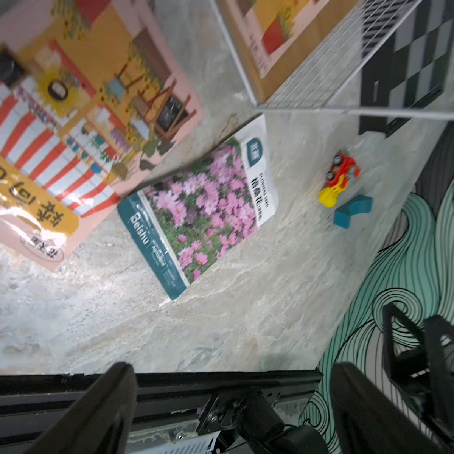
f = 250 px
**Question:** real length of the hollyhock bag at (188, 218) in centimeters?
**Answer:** 16.6 cm

